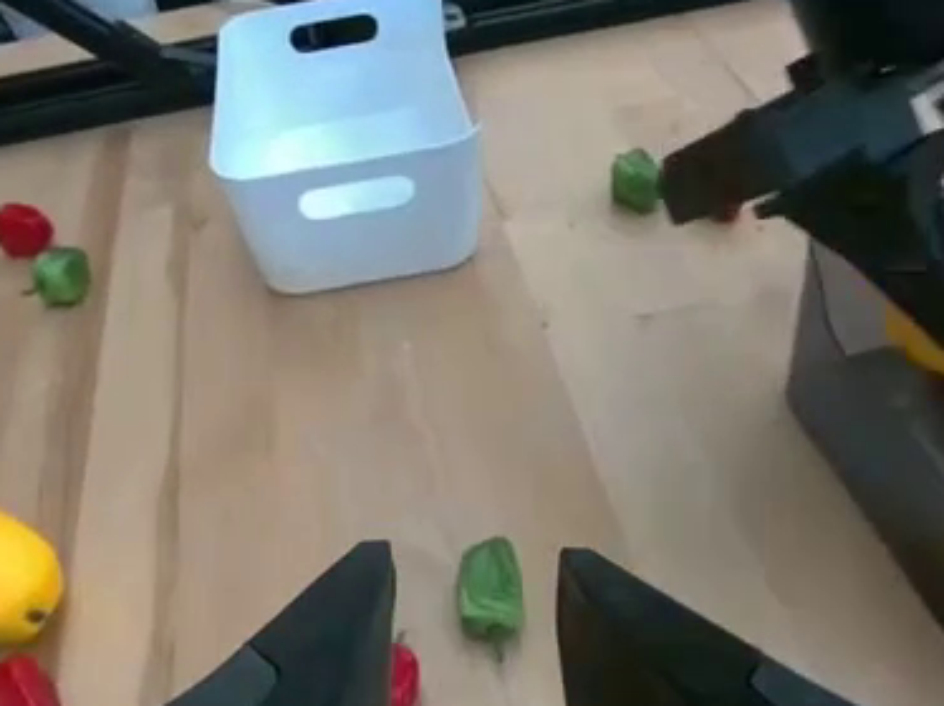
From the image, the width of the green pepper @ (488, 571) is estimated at two centimetres.
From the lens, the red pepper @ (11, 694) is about thirty centimetres away.
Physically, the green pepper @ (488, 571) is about four centimetres in length.
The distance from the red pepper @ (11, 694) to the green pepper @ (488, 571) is eighteen centimetres.
